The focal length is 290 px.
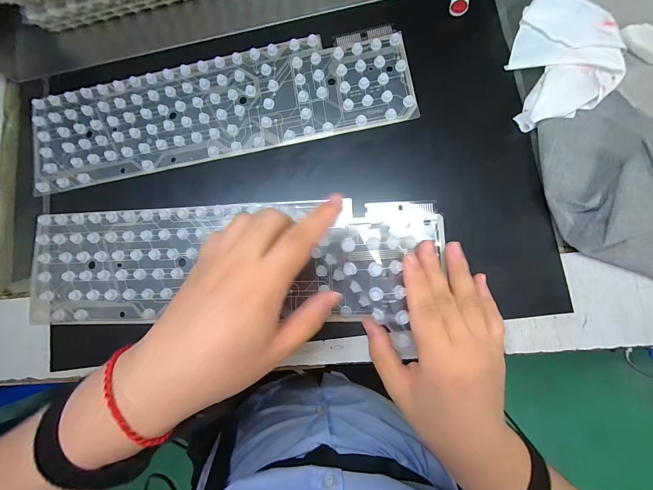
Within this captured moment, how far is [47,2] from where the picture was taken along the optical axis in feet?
1.006

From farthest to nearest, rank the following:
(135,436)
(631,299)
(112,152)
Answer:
(112,152) → (631,299) → (135,436)

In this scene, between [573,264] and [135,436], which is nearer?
[135,436]

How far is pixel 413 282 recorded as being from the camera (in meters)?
0.213

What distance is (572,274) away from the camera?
0.245 meters

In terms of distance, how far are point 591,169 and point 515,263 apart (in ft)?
0.327

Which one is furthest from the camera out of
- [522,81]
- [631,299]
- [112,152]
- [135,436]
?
[112,152]

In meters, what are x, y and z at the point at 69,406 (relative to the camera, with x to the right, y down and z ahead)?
(-0.158, 0.099, 0.178)

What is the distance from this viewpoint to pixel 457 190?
0.893 feet

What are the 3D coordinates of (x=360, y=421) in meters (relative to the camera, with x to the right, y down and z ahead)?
(0.040, 0.206, 0.339)

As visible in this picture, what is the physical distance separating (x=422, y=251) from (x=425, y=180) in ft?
0.276

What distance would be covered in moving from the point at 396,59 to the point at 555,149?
16.8 centimetres

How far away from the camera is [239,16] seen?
1.137 ft

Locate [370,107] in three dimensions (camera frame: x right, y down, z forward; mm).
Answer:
(44, -134, 283)

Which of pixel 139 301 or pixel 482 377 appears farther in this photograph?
pixel 139 301

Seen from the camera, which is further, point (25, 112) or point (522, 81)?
point (25, 112)

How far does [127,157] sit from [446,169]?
0.326m

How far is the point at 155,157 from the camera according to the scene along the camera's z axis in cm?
30.4

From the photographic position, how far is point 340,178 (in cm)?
28.3

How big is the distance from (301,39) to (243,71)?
0.223ft

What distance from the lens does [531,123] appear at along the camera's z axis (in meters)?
0.257

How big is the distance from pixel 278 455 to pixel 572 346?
0.306 metres

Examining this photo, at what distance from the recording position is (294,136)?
287 mm
